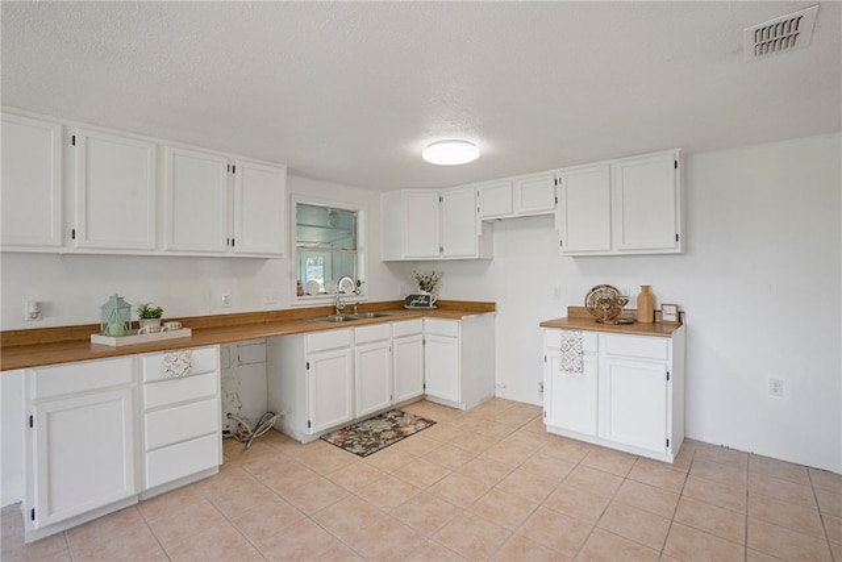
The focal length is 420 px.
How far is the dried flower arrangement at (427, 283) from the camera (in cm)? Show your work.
Edges: (413, 277), (442, 277)
True span ≈ 32.8 cm
Span in the image = 442 − 413 = 29 px
Distance = focal length × true span / span in the image = 420 × 32.8 / 29 = 475.0 cm
